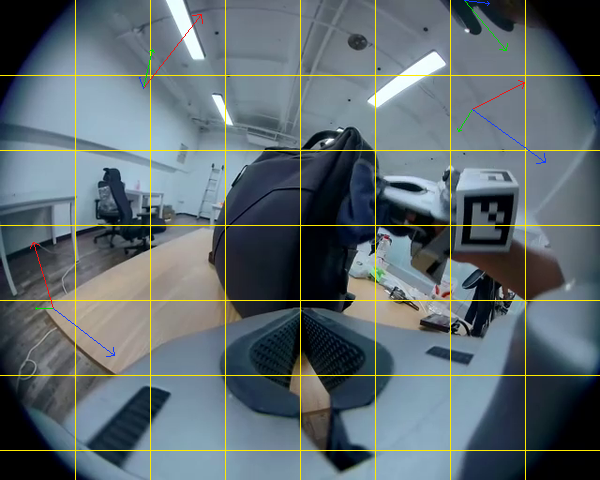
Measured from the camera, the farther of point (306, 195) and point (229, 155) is point (229, 155).
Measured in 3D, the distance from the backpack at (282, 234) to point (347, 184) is 10.2 centimeters.
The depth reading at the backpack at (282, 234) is 16.6 centimeters.
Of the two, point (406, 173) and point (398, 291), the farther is point (406, 173).
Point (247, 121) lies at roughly 347.8 centimeters from the camera.
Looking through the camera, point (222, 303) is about 26.9 centimeters away.
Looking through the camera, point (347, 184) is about 16.7 centimeters away.
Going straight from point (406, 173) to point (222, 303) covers 659.7 centimeters.
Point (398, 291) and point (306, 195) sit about 56.0 centimeters from each other.
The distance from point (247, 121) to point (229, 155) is 123.2 centimeters.
